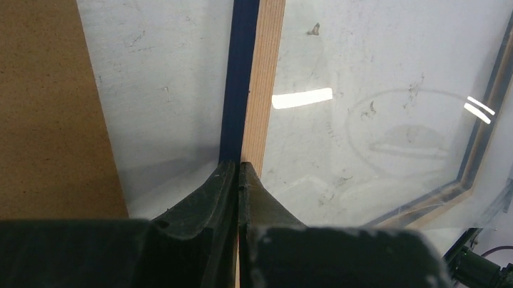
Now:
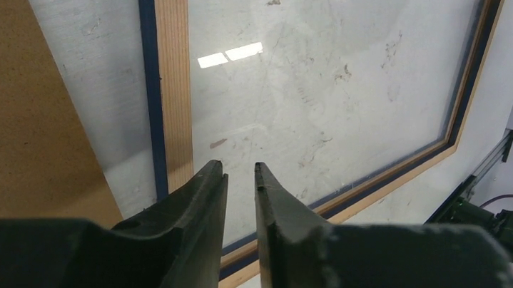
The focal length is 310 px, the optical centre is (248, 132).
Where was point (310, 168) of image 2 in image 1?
[328, 207]
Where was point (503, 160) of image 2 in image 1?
[504, 211]
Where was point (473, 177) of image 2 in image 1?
[475, 229]
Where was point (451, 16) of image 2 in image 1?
[468, 62]
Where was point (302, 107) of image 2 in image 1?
[327, 142]
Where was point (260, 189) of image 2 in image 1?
on the gripper
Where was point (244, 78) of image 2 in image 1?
[276, 107]
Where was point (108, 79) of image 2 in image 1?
[143, 96]
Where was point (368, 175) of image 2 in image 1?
[382, 218]
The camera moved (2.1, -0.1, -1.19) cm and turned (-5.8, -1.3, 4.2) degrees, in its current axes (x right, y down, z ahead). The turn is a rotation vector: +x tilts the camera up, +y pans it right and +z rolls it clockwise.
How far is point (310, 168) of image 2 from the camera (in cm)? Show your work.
Same point in image 1: (328, 207)
Lens distortion: small
Without the rotation = (328, 207) rotated by (5.8, 1.3, -4.2) degrees = (338, 169)
Shift in x = 338 - 310 = 28 px
Pixels from centre = 338 - 248 = 90 px
Depth = (focal length × move right - pixels from centre × move ahead) / shift = (310 × 2.1 - 90 × (-1.19)) / 28 = (651 - (-107.1)) / 28 = 758.1 / 28 = 27.1 cm
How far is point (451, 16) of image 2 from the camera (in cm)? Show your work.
Same point in image 1: (468, 62)
Lens distortion: small
Without the rotation = (468, 62) rotated by (5.8, 1.3, -4.2) degrees = (479, 9)
Shift in x = 479 - 451 = 28 px
Pixels from centre = 479 - 248 = 231 px
Depth = (focal length × move right - pixels from centre × move ahead) / shift = (310 × 2.1 - 231 × (-1.19)) / 28 = (651 - (-274.89)) / 28 = 925.89 / 28 = 33.1 cm
